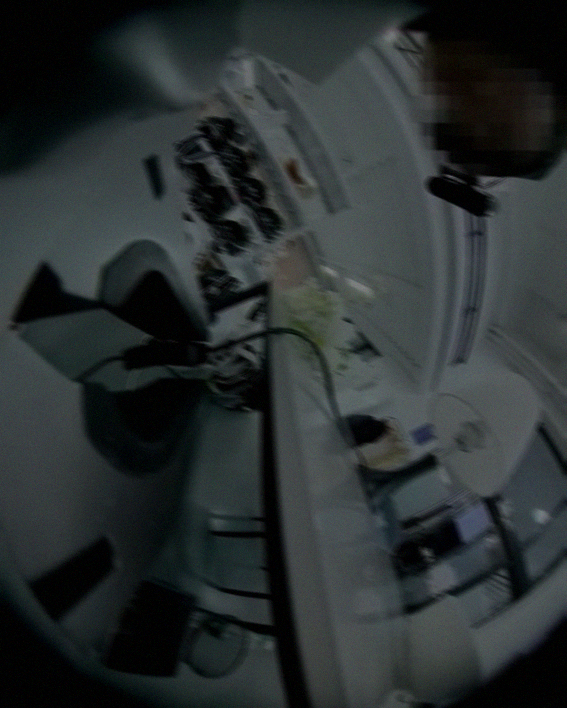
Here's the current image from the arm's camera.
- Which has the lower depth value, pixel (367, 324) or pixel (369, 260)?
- Pixel (369, 260).
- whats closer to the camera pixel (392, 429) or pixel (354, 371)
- Pixel (392, 429).
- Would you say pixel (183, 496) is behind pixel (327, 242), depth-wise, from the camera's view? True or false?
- False.
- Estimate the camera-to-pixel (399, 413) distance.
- 2.80 m.
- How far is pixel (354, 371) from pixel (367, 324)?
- 2.08 m.
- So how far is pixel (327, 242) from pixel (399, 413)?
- 5.12 m.
